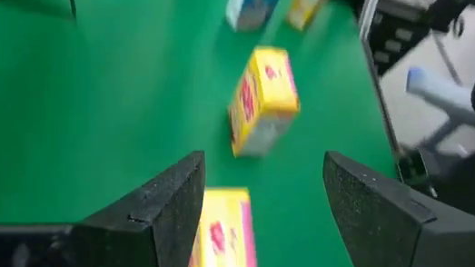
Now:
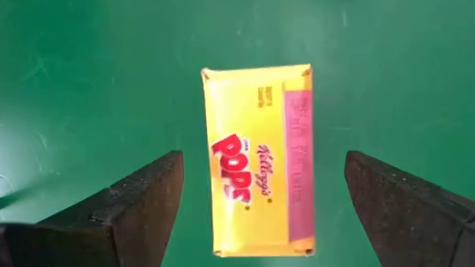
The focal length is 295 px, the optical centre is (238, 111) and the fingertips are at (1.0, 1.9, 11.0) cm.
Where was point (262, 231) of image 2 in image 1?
out of view
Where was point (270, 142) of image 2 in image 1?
[235, 226]
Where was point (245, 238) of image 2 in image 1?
out of view
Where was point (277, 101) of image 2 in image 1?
[237, 206]
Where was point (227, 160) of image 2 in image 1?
[215, 234]
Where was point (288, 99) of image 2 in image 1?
[242, 206]
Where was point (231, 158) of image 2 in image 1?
[216, 233]
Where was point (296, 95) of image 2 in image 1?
[245, 205]
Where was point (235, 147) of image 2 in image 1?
[218, 227]
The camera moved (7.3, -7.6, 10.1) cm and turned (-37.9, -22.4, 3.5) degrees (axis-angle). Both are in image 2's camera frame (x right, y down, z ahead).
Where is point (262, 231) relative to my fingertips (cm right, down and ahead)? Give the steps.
Match in image 1: out of view, so can't triangulate
Depth by eye ~ 10.6 cm
Right of the camera = (x - centre x) * depth / focal length = (262 - 238) * 10.6 / 295 = 0.9 cm
Down from the camera = (y - centre y) * depth / focal length = (231 - 111) * 10.6 / 295 = 4.3 cm
From the fingertips = (right, down, depth) - fingertips = (0.9, 4.3, 10.6) - (1.0, 1.9, 11.0) = (-0.1, 2.4, -0.4) cm
Between the fingers? no
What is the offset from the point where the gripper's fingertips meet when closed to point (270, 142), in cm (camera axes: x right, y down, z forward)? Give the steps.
Match in image 1: (235, 226)
Lens distortion: small
With the camera's turn undone = (235, 226) rotated by (37.9, 22.4, -3.5) degrees = (360, 17)
Shift in y = 17 - 142 = -125 px
Pixels from centre = 17 - 111 = -94 px
Depth = (focal length * move down - pixels from centre * move ahead) / shift = (295 * (-7.6) - (-94) * 10.1) / (-125) = (-2242 - (-949.4)) / (-125) = -1292.6 / (-125) = 10.3 cm
Right of the camera = (x - centre x) * depth / focal length = (270 - 238) * 10.3 / 295 = 1.1 cm
Down from the camera = (y - centre y) * depth / focal length = (142 - 111) * 10.3 / 295 = 1.1 cm
From the fingertips = (right, down, depth) - fingertips = (1.1, 1.1, 10.3) - (1.0, 1.9, 11.0) = (0.1, -0.8, -0.7) cm
Between the fingers? maybe
